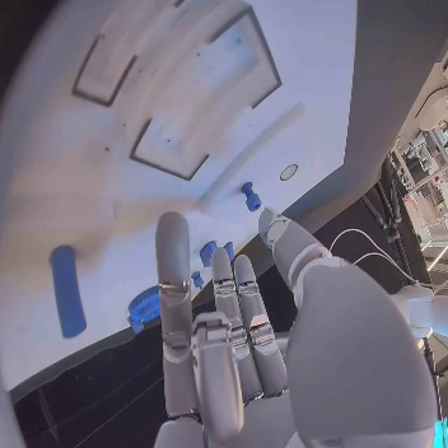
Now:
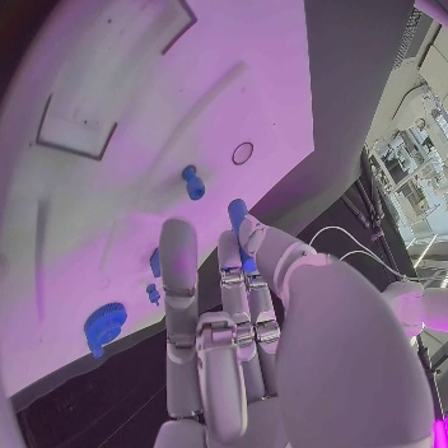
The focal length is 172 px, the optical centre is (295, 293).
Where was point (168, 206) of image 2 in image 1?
[224, 211]
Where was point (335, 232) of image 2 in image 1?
[355, 234]
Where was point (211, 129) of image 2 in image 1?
[269, 155]
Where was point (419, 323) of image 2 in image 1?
[427, 327]
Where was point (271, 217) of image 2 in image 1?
[299, 214]
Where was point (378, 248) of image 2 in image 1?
[394, 251]
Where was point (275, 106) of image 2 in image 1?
[319, 136]
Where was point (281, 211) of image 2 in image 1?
[309, 210]
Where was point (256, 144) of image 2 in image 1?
[300, 165]
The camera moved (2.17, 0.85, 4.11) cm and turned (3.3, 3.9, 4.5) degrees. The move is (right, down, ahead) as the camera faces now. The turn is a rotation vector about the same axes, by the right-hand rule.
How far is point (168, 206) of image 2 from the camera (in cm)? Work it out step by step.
Match in image 1: (224, 211)
Lens distortion: too large to triangulate
Estimated depth ≈ 11.9 cm
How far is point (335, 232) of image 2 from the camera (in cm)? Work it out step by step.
Match in image 1: (355, 234)
Lens distortion: too large to triangulate
Estimated depth ≈ 64.5 cm
